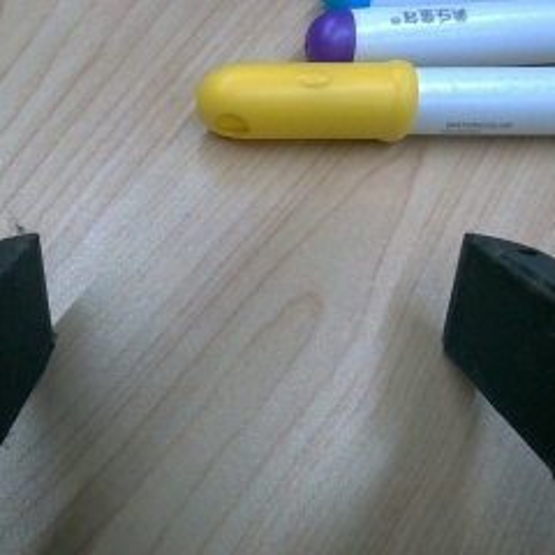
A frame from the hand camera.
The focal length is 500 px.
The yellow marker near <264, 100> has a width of 15 mm.
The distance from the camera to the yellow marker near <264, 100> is 106 mm.
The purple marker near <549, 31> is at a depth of 117 mm.
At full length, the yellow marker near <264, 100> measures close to 46 mm.
